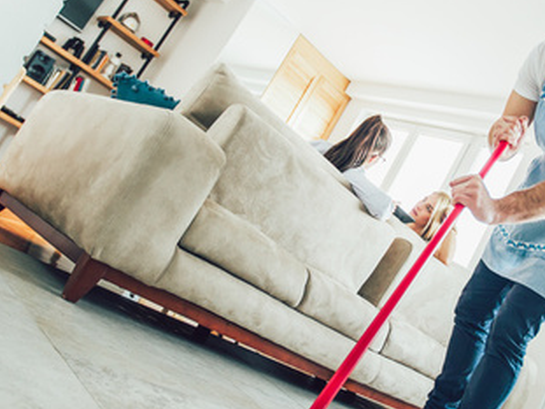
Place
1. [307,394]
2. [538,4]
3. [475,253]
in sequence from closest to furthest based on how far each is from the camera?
[307,394]
[538,4]
[475,253]

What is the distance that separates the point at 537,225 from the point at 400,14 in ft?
13.2

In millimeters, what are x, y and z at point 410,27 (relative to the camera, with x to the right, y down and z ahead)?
(1279, -1615, 5166)

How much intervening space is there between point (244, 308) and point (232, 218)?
29 centimetres

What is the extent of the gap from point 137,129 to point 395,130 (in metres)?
5.24

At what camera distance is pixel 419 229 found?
320cm

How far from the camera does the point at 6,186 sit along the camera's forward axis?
226 cm

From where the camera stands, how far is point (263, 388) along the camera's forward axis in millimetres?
1809

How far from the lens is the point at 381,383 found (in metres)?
2.30

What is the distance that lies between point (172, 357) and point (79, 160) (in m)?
0.67

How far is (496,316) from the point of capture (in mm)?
1515

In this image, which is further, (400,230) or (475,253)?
(475,253)

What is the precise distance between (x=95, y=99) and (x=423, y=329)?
1908 mm

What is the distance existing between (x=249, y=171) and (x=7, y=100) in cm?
467

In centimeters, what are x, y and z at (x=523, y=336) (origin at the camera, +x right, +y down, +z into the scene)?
(67, 35, 146)

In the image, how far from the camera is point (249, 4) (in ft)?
20.0

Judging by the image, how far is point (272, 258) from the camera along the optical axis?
6.44ft

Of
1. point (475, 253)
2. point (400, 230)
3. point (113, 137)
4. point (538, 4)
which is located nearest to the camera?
point (113, 137)

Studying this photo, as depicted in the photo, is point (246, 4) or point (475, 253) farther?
point (246, 4)

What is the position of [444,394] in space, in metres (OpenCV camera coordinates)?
(0.52, 0.57, 1.69)

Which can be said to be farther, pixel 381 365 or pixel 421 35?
pixel 421 35

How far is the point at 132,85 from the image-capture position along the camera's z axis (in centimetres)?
237

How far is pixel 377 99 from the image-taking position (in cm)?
668
